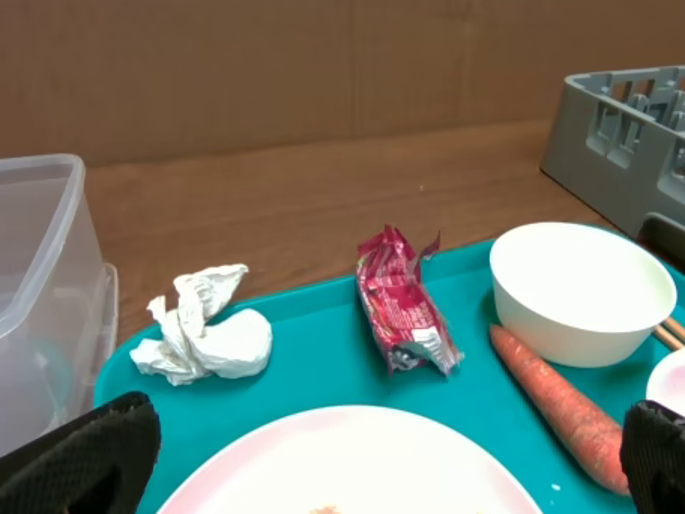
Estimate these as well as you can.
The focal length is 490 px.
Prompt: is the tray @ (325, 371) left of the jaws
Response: Yep.

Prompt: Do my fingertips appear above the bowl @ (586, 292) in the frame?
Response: Nope.

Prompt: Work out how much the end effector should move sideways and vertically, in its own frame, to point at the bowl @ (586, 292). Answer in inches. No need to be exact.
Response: The in-plane displacement from the gripper axis to the bowl @ (586, 292) amounts to 6 in to the right and 4 in down.

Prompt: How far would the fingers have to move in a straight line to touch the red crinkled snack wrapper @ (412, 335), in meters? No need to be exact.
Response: 0.23 m, roughly.

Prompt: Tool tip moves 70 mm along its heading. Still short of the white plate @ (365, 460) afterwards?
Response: Yep.

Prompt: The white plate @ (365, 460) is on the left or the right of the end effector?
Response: Hmm, left.

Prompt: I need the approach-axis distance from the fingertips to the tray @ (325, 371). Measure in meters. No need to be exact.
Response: 0.17 m ahead.

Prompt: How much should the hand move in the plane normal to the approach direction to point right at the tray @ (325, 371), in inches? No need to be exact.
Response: To center the tray @ (325, 371) on the tool axis, the gripper moves 2 in to the left and 5 in down.

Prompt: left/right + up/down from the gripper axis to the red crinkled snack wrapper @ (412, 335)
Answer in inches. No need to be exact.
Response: You'd move 1 in to the right and 5 in down.

